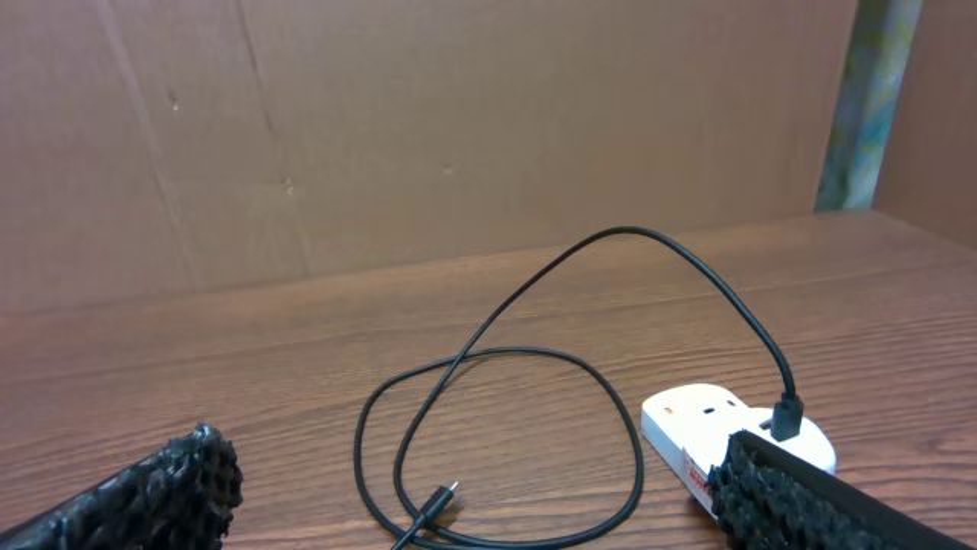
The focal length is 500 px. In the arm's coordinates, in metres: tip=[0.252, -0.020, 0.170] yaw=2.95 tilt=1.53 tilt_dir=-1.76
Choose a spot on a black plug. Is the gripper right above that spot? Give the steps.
Black plug: pixel (788, 410)
Going straight down, the gripper lands: below the image
Offset right in the image ≈ 0.136 m
Offset up in the image ≈ 0.113 m
Image right, in the arm's axes = (cos(yaw), sin(yaw)) = (cos(2.95), sin(2.95)) = (-0.982, 0.190)
Image up, in the arm's axes = (-sin(yaw), cos(yaw)) = (-0.190, -0.982)
Move = offset right × image right + offset up × image up = 0.136 × (-0.982, 0.190) + 0.113 × (-0.190, -0.982) = (-0.155, -0.085) m
Target = tip + move = (0.252, -0.020) + (-0.155, -0.085) = (0.097, -0.105) m
Distance to move = √((-0.155)² + (-0.085)²) = 0.177 m
Lined up (within 0.02 m)? 0.177 ≥ 0.02, so no
